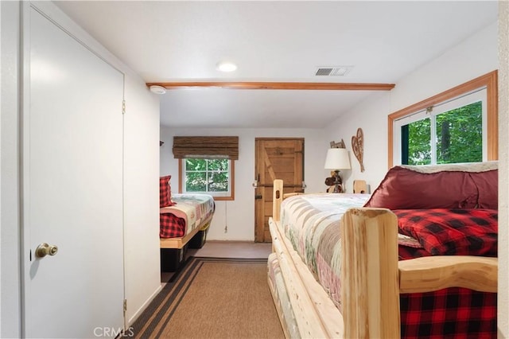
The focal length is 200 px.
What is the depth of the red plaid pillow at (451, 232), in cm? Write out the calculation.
Edges: (398, 231), (497, 233)
Real size: about 26.2 cm
Size in pixels = sqrt((497 - 398)^2 + (233 - 231)^2) = 99 px
Distance = focal length * real size / size in pixels = 200 * 26.2 / 99 = 52.9 cm
